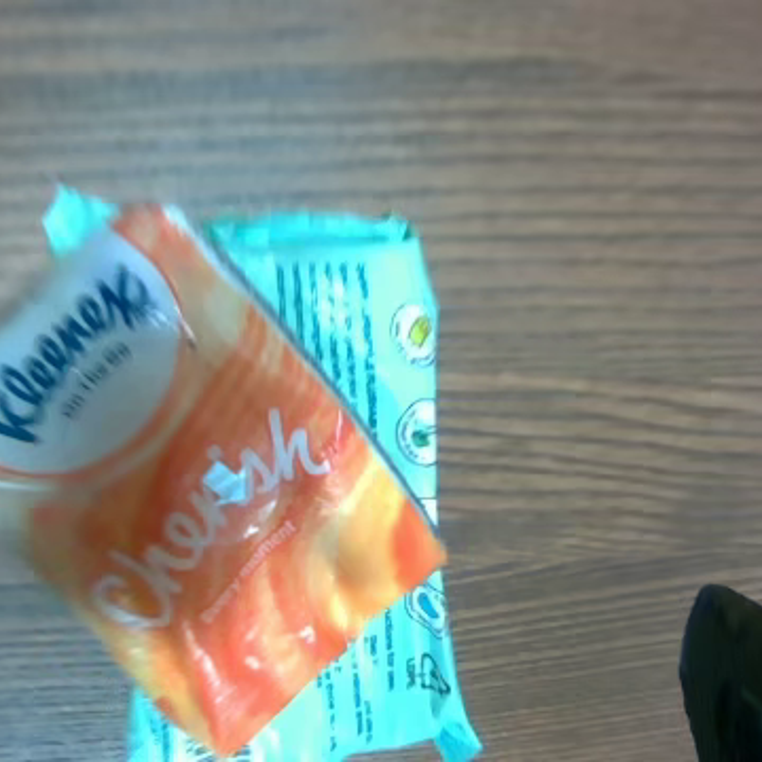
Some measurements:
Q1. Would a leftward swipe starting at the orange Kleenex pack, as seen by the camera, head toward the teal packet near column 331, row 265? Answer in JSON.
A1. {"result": "no"}

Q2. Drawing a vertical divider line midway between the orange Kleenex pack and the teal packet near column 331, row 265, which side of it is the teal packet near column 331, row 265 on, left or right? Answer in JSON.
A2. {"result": "right"}

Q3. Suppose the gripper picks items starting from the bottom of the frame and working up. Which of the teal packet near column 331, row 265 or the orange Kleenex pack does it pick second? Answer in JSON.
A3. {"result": "the teal packet"}

